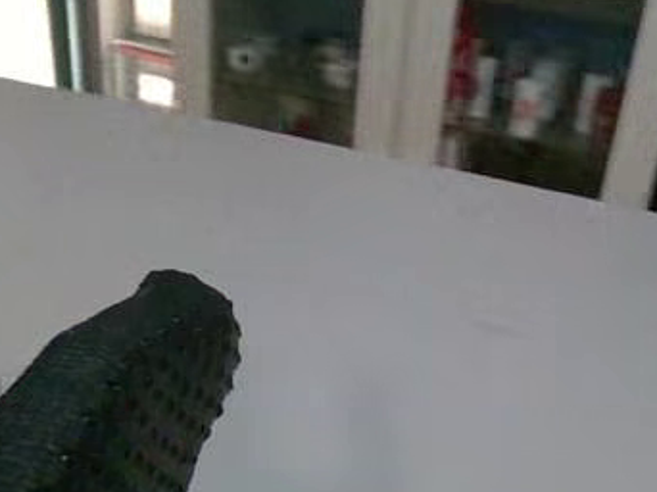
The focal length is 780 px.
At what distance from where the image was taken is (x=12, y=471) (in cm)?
6.5

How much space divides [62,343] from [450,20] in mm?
968

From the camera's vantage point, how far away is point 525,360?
1.144 feet

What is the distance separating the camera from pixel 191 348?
0.09 m

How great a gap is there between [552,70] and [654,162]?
0.18 metres

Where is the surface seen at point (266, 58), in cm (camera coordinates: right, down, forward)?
(-8.9, -27.1, 114.8)

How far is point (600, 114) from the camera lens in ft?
3.23

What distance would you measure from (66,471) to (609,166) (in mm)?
982

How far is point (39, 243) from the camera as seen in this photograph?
43.9 cm

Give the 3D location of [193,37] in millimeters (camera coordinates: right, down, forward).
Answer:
(-189, -294, 1130)

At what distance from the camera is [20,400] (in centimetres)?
7.3

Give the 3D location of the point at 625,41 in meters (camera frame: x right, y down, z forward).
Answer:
(0.364, -0.252, 0.917)

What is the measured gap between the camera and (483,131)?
105.6 cm

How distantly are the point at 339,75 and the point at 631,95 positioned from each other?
1.336ft

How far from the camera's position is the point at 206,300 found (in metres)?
0.10

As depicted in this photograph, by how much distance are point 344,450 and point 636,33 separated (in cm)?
77.9

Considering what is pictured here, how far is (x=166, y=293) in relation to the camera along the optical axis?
93 mm
